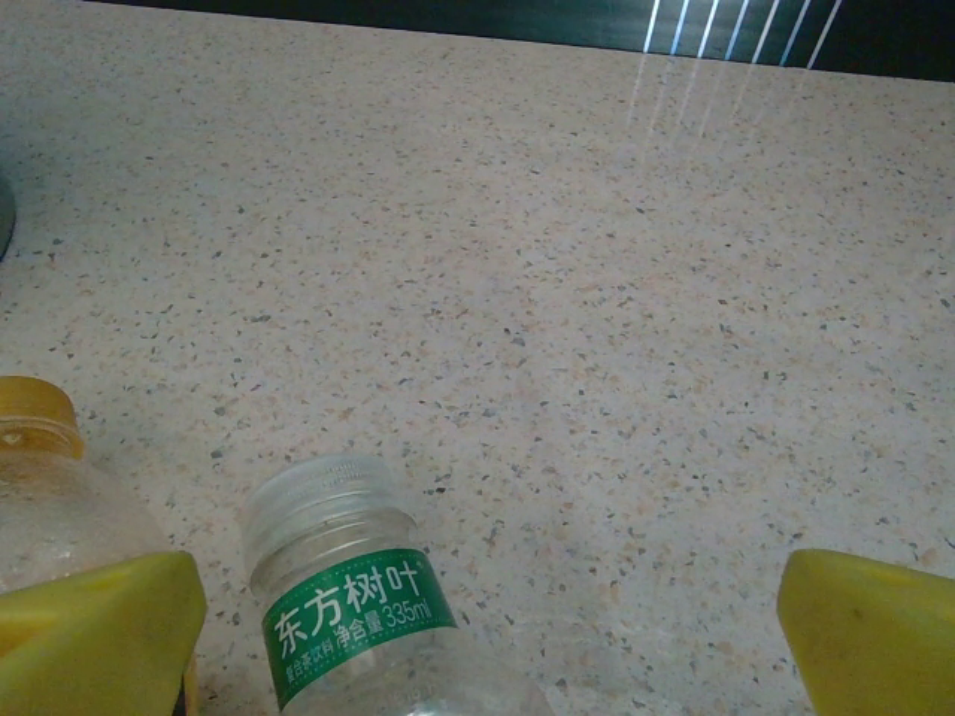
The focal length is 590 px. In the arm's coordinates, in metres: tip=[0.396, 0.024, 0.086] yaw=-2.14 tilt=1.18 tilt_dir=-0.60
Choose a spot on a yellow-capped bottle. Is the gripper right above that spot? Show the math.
Yellow-capped bottle: pixel (45, 494)
Spot straight below the gripper: (479, 641)
Error right in the picture ≈ -0.097 m
Error up in the picture ≈ 0.028 m
Picture right, in the arm's axes = (cos(yaw), sin(yaw)) = (cos(-2.14), sin(-2.14)) = (-0.539, -0.842)
Picture up, in the arm's axes = (-sin(yaw), cos(yaw)) = (0.842, -0.539)
Move = error right × picture right + error up × picture up = -0.097 × (-0.539, -0.842) + 0.028 × (0.842, -0.539) = (0.076, 0.067) m
Target = tip + move = (0.396, 0.024) + (0.076, 0.067) = (0.472, 0.091) m
Distance to move = √(0.076² + 0.067²) = 0.101 m
Lined up (within 0.02 m)? 0.101 ≥ 0.02, so no
